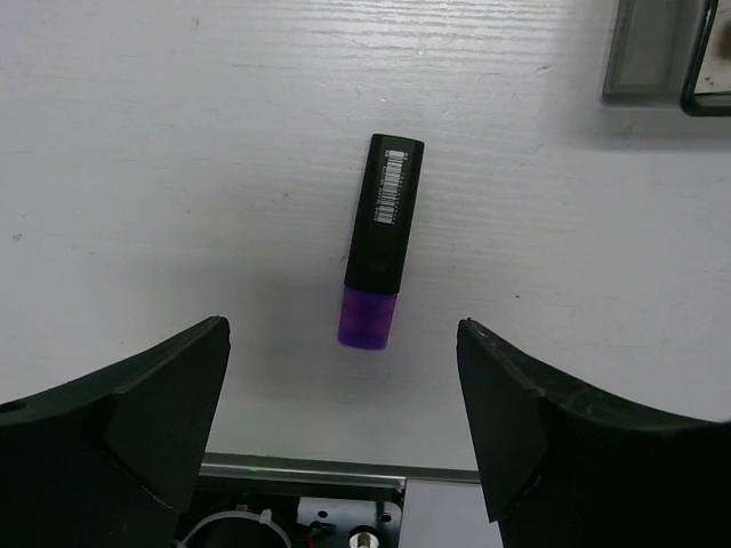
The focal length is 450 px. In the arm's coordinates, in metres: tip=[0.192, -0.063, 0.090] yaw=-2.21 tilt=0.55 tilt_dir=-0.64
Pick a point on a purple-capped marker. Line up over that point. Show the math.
Purple-capped marker: at (378, 242)
Where the gripper would land: (346, 264)
Gap right in the image ≈ 0.015 m
Gap up in the image ≈ 0.012 m
Image right, in the arm's axes = (cos(yaw), sin(yaw)) = (cos(-2.21), sin(-2.21)) = (-0.597, -0.803)
Image up, in the arm's axes = (-sin(yaw), cos(yaw)) = (0.803, -0.597)
Move = gap right × image right + gap up × image up = 0.015 × (-0.597, -0.803) + 0.012 × (0.803, -0.597) = (0.001, -0.019) m
Goal = tip + move = (0.192, -0.063) + (0.001, -0.019) = (0.193, -0.082) m
Length of the move = √(0.001² + (-0.019)²) = 0.019 m
Lined up before the move (within 0.02 m)? 0.019 < 0.02, so yes
